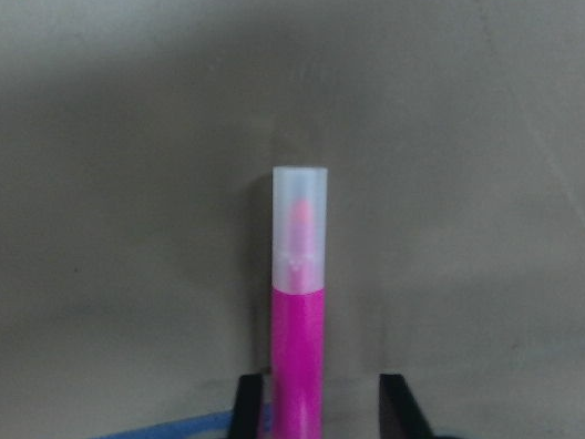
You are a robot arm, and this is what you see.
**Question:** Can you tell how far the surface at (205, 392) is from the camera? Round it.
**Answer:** Estimated at 17 cm.

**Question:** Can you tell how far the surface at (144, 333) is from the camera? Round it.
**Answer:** Estimated at 16 cm.

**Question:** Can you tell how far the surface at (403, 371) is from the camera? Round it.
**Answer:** Estimated at 17 cm.

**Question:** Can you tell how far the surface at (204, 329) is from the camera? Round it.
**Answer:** Estimated at 16 cm.

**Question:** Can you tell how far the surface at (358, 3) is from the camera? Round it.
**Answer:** Estimated at 15 cm.

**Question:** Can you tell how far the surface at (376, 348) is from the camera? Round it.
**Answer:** Estimated at 17 cm.

